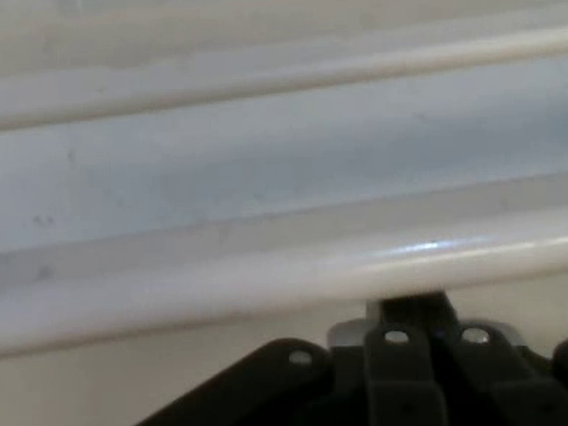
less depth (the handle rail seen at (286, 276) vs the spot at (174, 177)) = handle rail seen at (286, 276)
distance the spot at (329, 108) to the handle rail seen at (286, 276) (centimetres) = 16
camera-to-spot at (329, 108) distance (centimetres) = 33
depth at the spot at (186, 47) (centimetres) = 16
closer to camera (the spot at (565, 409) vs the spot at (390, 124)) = spot at (565, 409)
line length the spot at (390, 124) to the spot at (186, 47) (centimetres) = 17
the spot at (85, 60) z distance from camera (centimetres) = 16
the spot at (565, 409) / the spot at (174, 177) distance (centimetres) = 22
